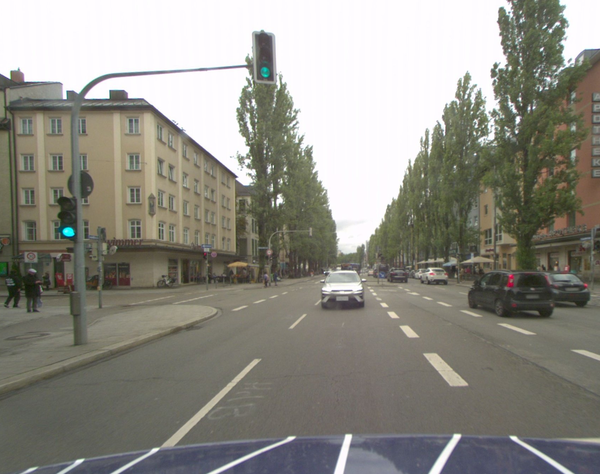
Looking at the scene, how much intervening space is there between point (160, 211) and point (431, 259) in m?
52.7

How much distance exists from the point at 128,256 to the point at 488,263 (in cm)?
4590

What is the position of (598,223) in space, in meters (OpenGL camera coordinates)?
(24.63, 1.26, -23.30)

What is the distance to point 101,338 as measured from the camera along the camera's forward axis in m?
8.91

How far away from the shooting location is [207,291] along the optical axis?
1074 inches

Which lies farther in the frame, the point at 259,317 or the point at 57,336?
the point at 259,317

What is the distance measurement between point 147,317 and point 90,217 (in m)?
23.1

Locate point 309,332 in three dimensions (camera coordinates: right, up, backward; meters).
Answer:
(0.31, -2.64, -8.66)

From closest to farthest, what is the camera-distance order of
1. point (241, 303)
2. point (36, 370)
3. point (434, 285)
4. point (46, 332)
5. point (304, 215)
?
point (36, 370)
point (46, 332)
point (241, 303)
point (434, 285)
point (304, 215)

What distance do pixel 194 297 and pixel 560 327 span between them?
784 inches

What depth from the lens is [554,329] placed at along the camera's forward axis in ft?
24.2

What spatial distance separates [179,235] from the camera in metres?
35.3

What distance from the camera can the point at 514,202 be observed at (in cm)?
2543

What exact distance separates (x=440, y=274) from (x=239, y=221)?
35438 mm

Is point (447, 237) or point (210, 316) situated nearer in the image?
point (210, 316)

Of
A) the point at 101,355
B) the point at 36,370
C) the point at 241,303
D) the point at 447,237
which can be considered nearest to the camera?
the point at 36,370

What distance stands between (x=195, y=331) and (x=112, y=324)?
349 centimetres

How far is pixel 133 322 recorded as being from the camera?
11.7 m

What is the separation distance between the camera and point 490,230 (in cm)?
4812

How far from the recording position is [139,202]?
36.1m

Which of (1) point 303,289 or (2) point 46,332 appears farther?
(1) point 303,289

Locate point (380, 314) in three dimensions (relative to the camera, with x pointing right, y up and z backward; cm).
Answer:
(295, -282, -1110)

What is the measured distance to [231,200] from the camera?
1970 inches
